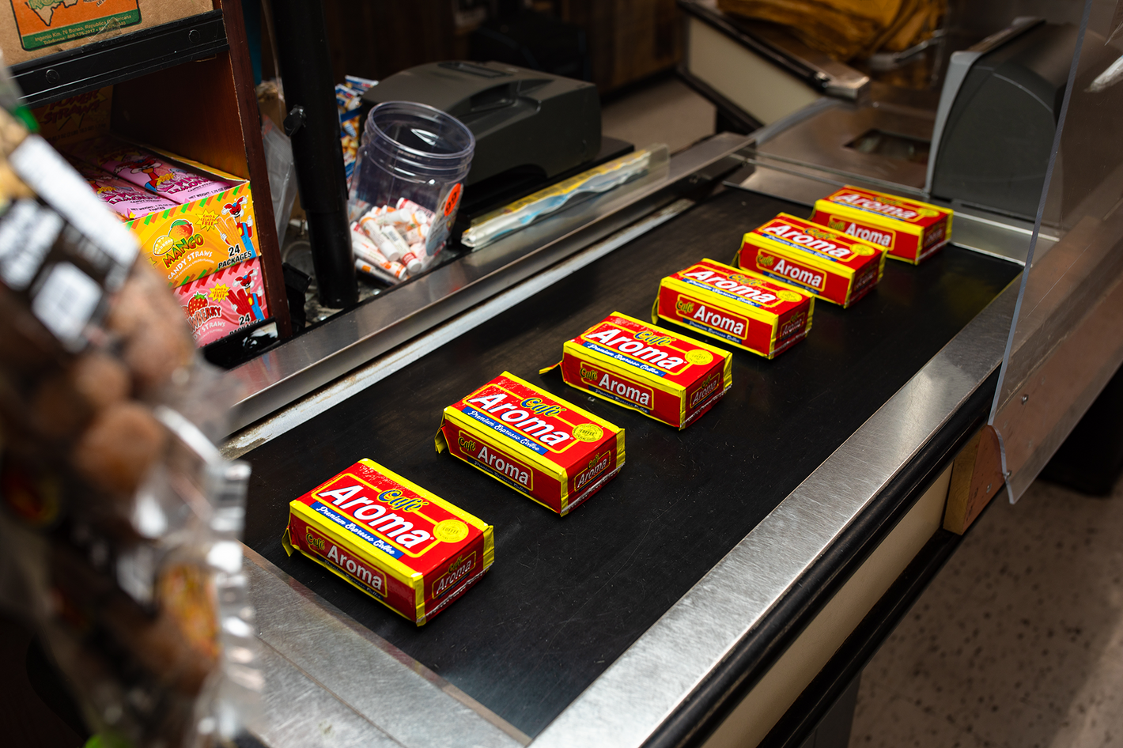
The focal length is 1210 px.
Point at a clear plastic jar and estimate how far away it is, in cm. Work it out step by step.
Position in the image: (414, 164)
Endpoints: (387, 101), (444, 245)
Apparent size = √((444 − 387)² + (245 − 101)²) = 155 px
Real size ≈ 15.4 cm
Distance = focal length × real size / apparent size = 1210 × 15.4 / 155 = 120.2 cm
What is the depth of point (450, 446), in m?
0.966
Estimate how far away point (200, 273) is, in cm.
98.9
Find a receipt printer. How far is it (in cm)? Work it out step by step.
Position in the image: (507, 114)
Endpoints: (379, 82), (599, 141)
Apparent size = √((599 − 379)² + (141 − 82)²) = 228 px
Real size ≈ 23.9 cm
Distance = focal length × real size / apparent size = 1210 × 23.9 / 228 = 126.8 cm
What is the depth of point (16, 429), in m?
0.538
